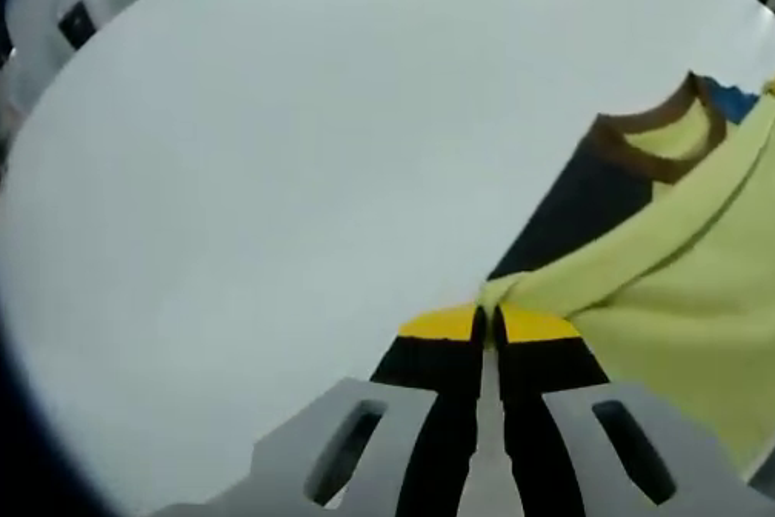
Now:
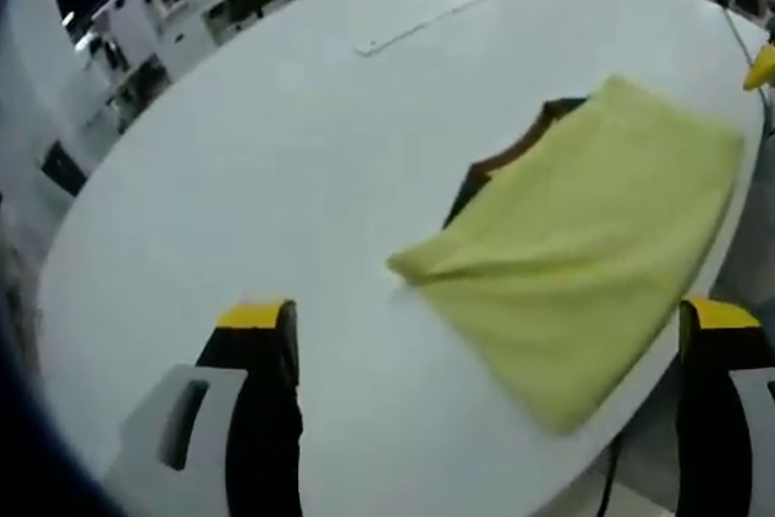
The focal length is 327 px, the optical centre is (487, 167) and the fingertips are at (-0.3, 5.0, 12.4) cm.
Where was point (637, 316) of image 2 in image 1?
[768, 396]
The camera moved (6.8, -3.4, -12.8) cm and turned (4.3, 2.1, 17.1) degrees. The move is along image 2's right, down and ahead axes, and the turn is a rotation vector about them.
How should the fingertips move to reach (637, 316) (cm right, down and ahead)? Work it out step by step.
Same point in image 1: (768, 396)
Lens distortion: too large to triangulate
Depth by eye ≈ 22.4 cm
Right of the camera ≈ 12.1 cm
Down from the camera ≈ 12.0 cm
Offset = (right, down, depth) − fingertips = (12.1, 12.0, 22.4) − (-0.3, 5.0, 12.4) = (12.4, 7.0, 10.0) cm
Would closing now pinch that exact spot? no
